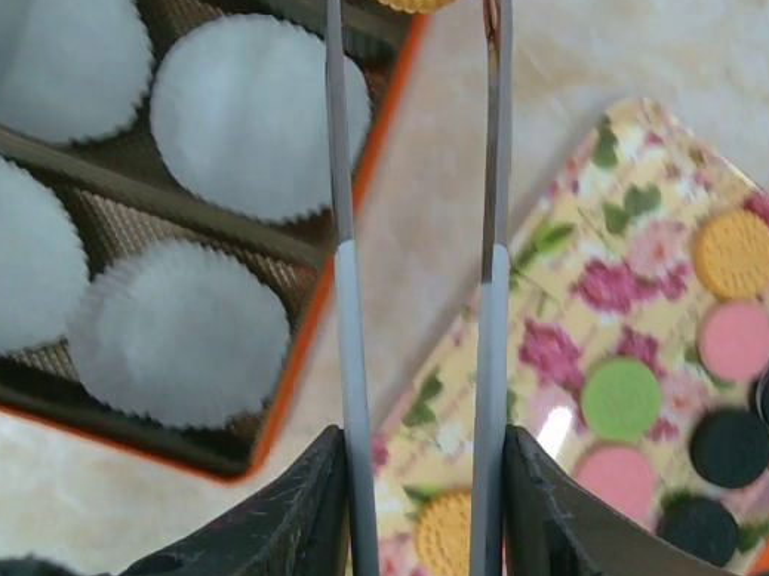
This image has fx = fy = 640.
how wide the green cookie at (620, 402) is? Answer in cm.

Close to 4.4 cm.

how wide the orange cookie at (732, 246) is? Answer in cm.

Close to 4.9 cm.

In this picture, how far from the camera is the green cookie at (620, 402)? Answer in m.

The depth is 0.342 m.

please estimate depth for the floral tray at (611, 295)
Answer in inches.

Depth: 13.7 in.

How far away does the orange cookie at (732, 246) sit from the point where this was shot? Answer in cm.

That's 34.4 cm.

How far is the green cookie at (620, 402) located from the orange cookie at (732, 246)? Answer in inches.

4.1 in or so.

